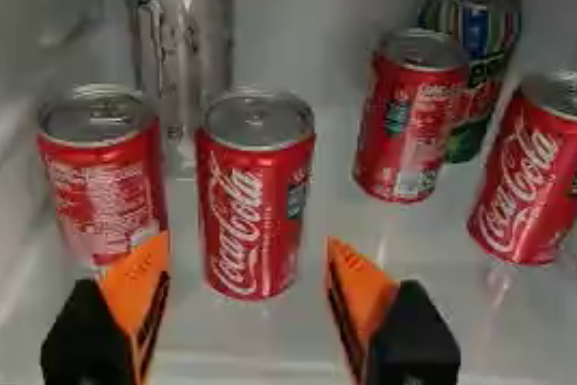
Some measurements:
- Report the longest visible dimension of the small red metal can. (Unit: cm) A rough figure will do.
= 11
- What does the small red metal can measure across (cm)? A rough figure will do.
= 5
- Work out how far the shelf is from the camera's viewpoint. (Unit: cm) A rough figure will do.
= 27
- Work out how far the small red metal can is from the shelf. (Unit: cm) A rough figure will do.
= 8
